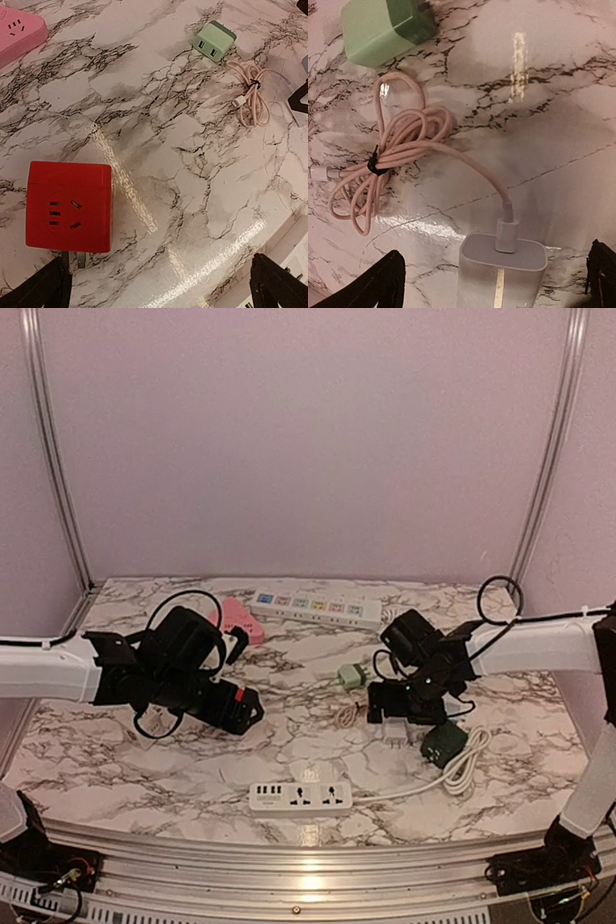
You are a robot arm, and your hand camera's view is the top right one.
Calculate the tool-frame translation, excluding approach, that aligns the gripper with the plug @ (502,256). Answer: right 0.4 cm and up 0.4 cm
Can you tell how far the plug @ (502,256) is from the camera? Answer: 9.4 cm
